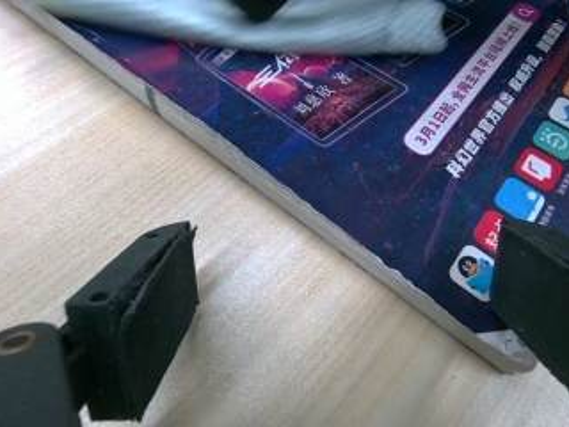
Check: the point at 239,52 nearer than 88 mm to camera? Answer: No.
is the cloth at 292,27 more distant from the lens than the point at 205,372 Answer: Yes.
distance from the cloth at 292,27 to the point at 72,410? Answer: Going straight from the cloth at 292,27 to the point at 72,410 covers 130 mm.
From the camera, how far is the point at 244,255? Answer: Seen from the camera, the point at 244,255 lies at a depth of 112 mm.
